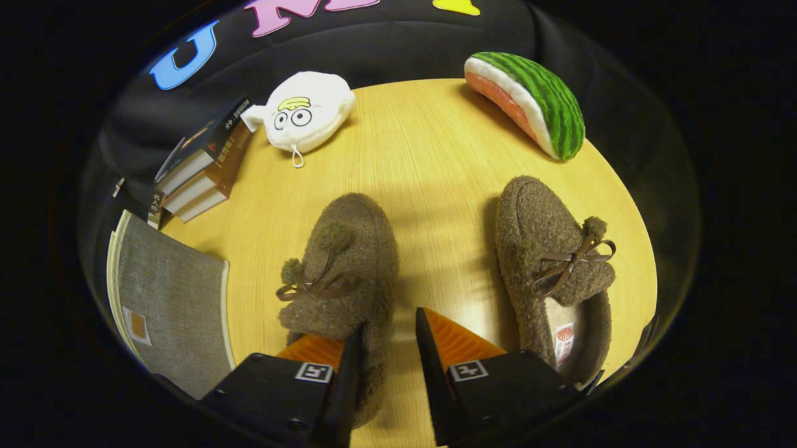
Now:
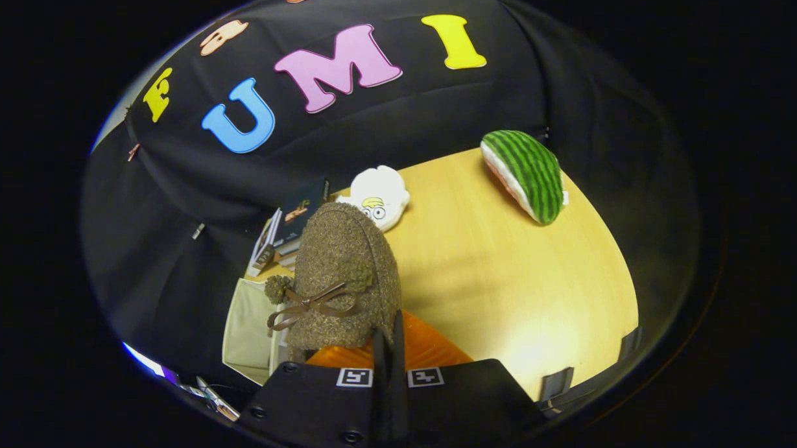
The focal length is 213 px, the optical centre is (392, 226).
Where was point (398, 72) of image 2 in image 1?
[375, 0]
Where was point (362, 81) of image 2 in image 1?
[328, 5]
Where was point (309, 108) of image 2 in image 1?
[256, 33]
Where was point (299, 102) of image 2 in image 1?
[248, 28]
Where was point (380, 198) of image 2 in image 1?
[307, 98]
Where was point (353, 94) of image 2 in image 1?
[313, 18]
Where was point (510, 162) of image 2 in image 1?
[517, 72]
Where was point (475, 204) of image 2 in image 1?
[455, 123]
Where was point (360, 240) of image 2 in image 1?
moved
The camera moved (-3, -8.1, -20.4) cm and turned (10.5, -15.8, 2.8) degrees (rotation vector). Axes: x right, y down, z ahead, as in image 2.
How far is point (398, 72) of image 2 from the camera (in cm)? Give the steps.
Match in image 1: (375, 0)
Lens distortion: too large to triangulate
Depth ≈ 51.8 cm
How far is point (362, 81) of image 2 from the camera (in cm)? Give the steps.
Match in image 1: (328, 5)
Lens distortion: too large to triangulate
Depth ≈ 53.6 cm
